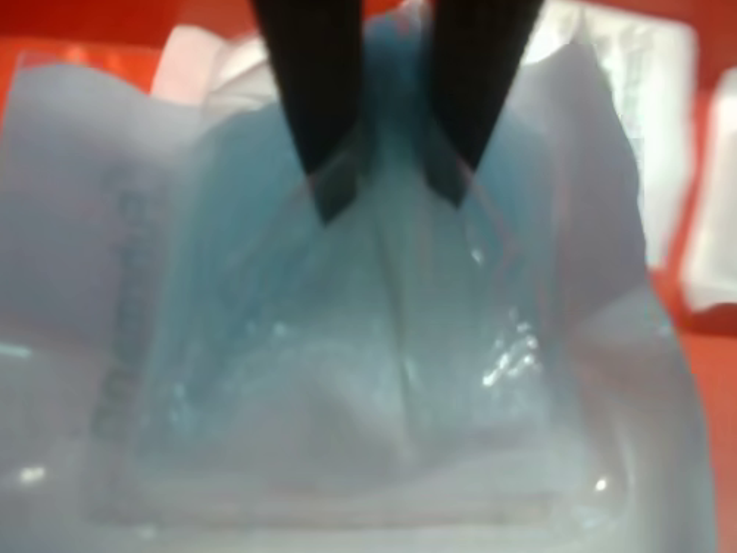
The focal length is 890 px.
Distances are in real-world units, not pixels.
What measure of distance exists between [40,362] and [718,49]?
0.189 metres

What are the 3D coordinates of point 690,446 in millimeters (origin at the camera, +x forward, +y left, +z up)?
(193, -68, -36)

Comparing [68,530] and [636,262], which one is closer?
[68,530]

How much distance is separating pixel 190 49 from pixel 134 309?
0.109 metres

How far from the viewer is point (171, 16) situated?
10.50 inches

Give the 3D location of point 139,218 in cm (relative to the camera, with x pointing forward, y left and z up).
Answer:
(19.4, 5.0, 1.3)

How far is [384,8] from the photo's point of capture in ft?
0.819

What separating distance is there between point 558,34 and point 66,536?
6.41 inches

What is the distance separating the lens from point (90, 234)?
19.3 cm

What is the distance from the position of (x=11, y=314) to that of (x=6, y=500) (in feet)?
0.123

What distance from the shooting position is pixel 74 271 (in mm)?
189

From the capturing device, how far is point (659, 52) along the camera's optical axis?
0.232 m

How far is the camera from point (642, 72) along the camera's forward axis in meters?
0.228

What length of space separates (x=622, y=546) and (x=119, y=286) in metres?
0.111

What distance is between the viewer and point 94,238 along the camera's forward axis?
0.631ft

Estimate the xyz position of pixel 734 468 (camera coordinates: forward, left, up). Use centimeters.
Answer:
(21.0, -8.4, -4.4)

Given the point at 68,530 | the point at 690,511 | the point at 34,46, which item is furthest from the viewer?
the point at 34,46

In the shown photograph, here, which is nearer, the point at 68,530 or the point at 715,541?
the point at 68,530

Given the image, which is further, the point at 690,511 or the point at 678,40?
the point at 678,40

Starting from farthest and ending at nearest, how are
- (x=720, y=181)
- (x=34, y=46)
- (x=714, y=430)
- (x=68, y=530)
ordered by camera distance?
(x=34, y=46)
(x=720, y=181)
(x=714, y=430)
(x=68, y=530)

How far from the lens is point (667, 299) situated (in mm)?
229

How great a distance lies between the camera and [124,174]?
199 millimetres
